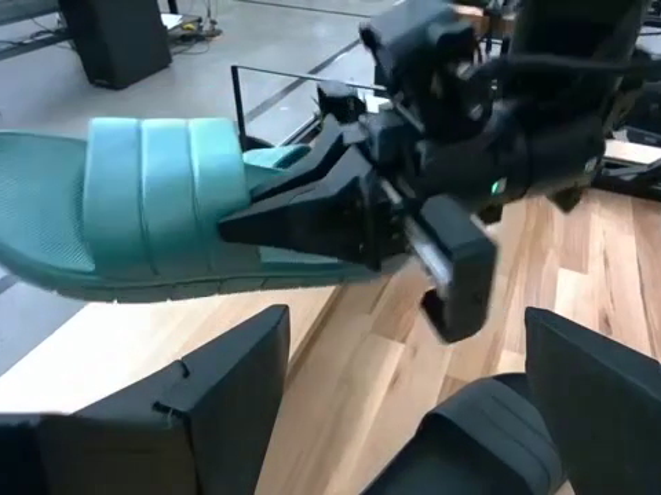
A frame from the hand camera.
Of the surface at [292, 74] and the surface at [395, 465], the camera is closer to the surface at [395, 465].
As for the surface at [588, 228] and the surface at [65, 61], the farther away is the surface at [65, 61].
As the crow flies, the surface at [395, 465] to the surface at [588, 228] is 0.42m.
For the surface at [99, 85] versus the surface at [340, 402], closer to the camera is the surface at [340, 402].
The camera sees the surface at [83, 88] at a depth of 3.29m.
The straight-line distance between the surface at [292, 74] and the surface at [340, 402] is 3.25m.
